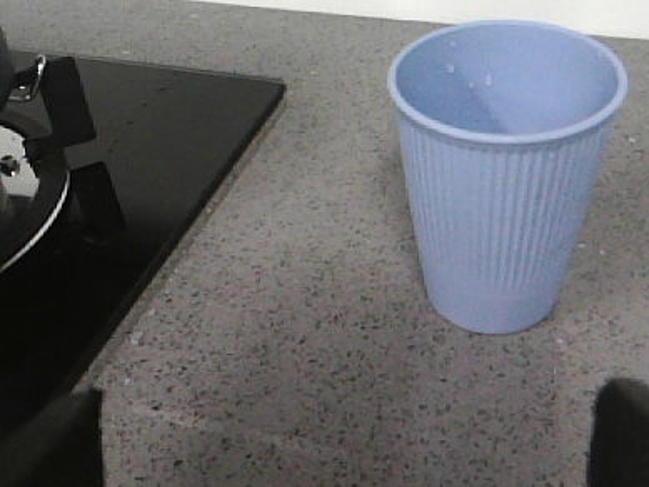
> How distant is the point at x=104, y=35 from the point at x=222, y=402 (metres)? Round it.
Approx. 0.33 metres.
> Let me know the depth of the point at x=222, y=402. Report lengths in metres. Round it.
Approx. 0.32 metres.
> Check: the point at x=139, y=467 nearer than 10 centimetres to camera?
No.
